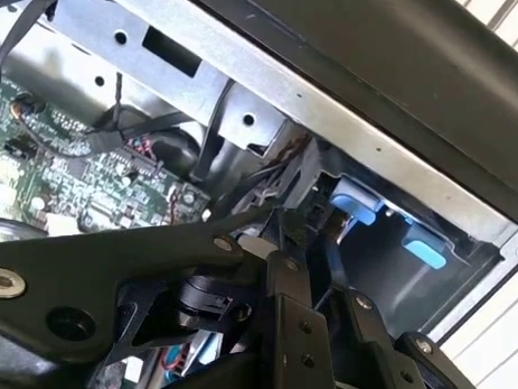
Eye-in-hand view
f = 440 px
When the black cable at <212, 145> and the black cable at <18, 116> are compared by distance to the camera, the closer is the black cable at <212, 145>.
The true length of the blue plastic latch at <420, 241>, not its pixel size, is 16 mm.
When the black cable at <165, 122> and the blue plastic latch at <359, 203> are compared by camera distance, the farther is the black cable.
